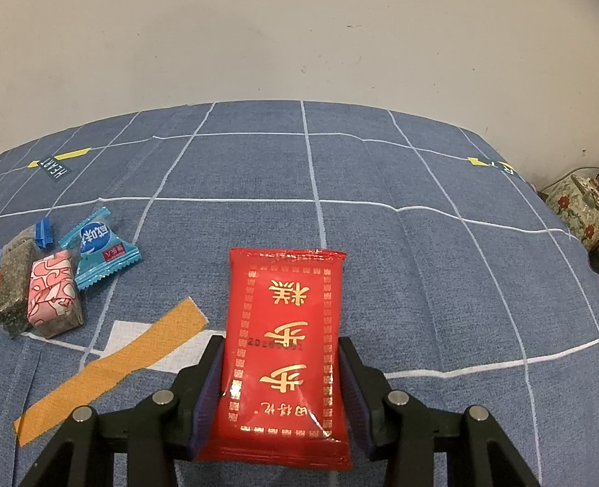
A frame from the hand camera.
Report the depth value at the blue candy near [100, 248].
13.5 centimetres
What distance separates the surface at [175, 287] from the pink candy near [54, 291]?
7.3 centimetres
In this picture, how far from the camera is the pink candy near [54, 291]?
10.7 centimetres
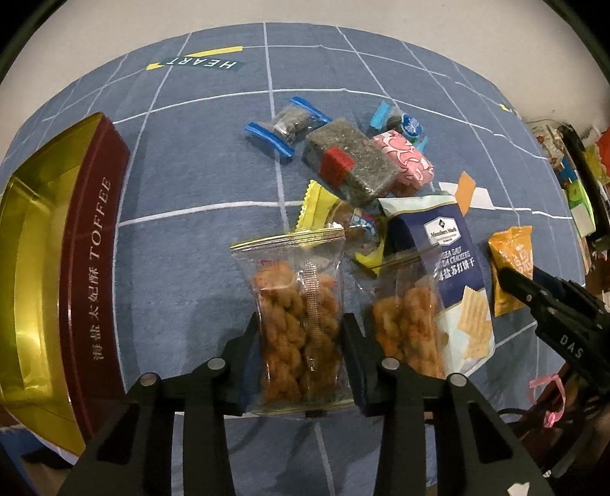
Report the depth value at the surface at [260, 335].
10.0 centimetres
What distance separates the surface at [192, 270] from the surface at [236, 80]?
19.5 centimetres
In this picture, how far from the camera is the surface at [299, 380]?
9.7 centimetres
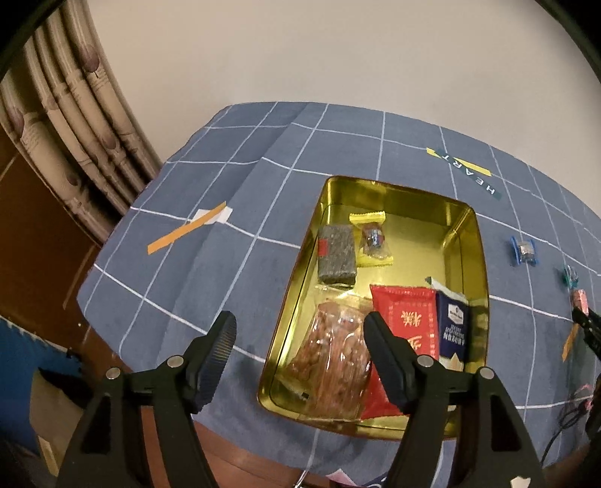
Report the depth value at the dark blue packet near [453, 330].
16.6 centimetres
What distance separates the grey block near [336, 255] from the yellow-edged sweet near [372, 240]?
4.3 centimetres
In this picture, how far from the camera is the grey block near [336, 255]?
21.6 centimetres
